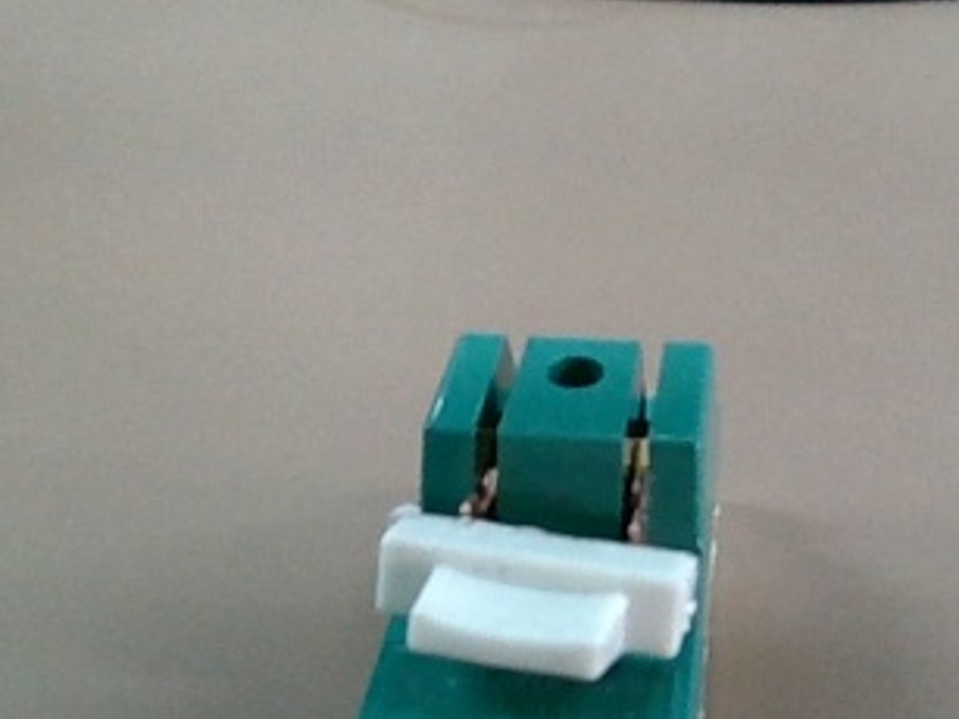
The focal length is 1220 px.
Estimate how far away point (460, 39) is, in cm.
43.1
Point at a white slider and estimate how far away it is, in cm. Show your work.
Pixel: (498, 595)
Endpoints: (378, 575), (687, 624)
Apparent size = √((687 - 378)² + (624 - 575)²) = 313 px
Physical size ≈ 3.7 cm
Distance from the camera = focal length · physical size / apparent size = 1220 · 3.7 / 313 = 14.4 cm
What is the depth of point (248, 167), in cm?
35.2
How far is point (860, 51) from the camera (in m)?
0.415
